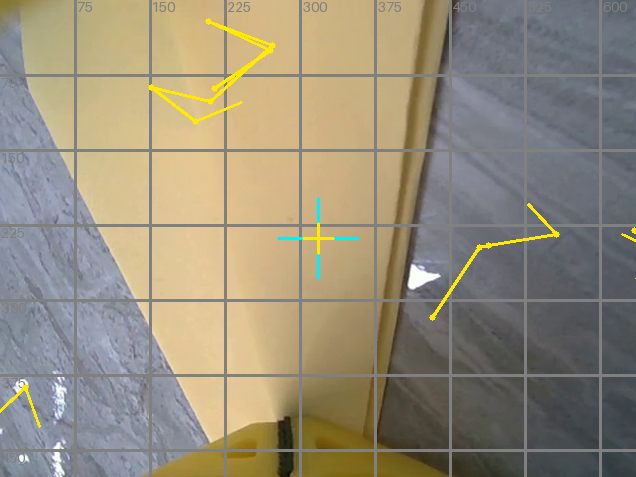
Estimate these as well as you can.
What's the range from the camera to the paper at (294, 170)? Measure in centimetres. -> 7.8cm.
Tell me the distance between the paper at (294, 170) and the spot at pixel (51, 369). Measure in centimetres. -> 12.3cm.
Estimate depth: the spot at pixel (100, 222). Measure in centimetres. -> 11.6cm.
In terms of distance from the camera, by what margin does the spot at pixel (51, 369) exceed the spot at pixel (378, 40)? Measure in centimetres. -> 9.2cm.
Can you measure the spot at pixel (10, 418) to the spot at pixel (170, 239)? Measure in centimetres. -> 15.0cm.
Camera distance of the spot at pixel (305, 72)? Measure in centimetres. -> 7.2cm.
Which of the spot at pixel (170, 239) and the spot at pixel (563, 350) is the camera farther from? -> The spot at pixel (170, 239).
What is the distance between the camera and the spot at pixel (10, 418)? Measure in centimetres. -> 19.5cm.
